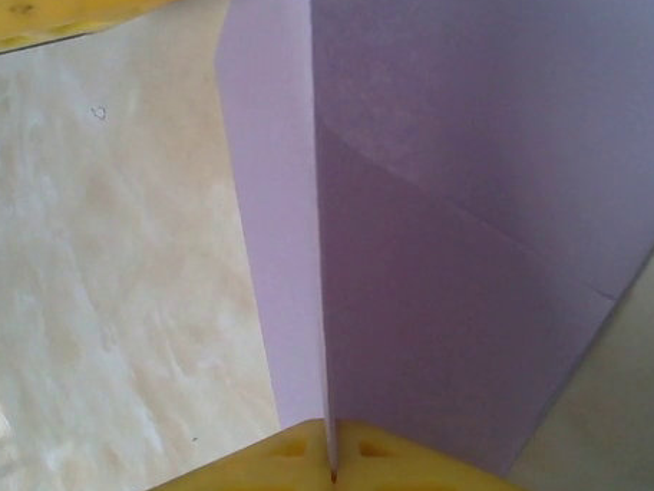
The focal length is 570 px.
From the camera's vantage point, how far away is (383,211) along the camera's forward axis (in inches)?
4.06

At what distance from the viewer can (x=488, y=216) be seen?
9.1 centimetres

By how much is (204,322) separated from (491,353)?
0.072 meters

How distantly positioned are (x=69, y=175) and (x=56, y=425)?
8.3cm

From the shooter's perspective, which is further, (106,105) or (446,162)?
(106,105)

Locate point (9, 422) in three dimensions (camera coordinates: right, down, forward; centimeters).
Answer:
(-11.9, 6.7, 21.1)

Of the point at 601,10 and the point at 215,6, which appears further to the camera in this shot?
the point at 215,6

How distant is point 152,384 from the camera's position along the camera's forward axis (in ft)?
0.494

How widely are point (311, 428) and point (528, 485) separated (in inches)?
1.38

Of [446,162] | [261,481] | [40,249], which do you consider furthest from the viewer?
[40,249]

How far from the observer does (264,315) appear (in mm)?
122

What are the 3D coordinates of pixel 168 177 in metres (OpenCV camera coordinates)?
(-0.040, -0.017, 0.142)

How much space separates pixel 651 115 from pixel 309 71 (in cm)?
6.1

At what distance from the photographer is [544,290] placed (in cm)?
8.5

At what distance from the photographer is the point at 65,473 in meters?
0.185

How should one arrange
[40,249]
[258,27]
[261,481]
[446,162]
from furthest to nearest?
[40,249] → [258,27] → [446,162] → [261,481]

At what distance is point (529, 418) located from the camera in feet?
0.286

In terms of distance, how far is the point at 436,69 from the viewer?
9.5 cm

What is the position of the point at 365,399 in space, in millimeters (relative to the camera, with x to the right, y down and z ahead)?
(7, 29, 106)

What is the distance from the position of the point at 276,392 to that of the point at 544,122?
0.249 ft

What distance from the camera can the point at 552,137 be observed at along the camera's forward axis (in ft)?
0.270

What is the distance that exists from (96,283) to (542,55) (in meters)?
0.136

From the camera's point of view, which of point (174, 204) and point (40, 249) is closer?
point (174, 204)
